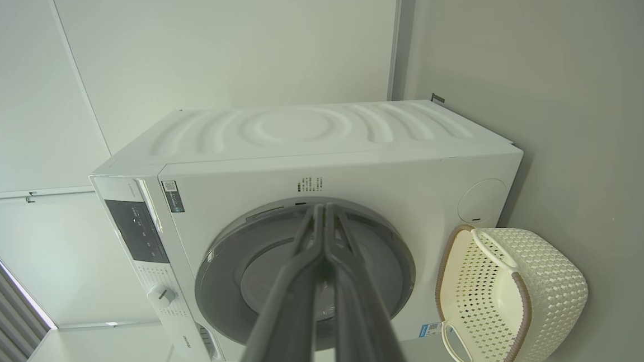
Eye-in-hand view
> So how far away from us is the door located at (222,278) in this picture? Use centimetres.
57.0cm
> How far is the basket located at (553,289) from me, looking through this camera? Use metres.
0.414m
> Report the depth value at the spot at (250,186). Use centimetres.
47.3cm
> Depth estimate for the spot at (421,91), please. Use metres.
0.973m
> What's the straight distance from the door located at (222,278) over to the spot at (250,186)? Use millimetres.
230mm
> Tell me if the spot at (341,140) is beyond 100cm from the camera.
nope
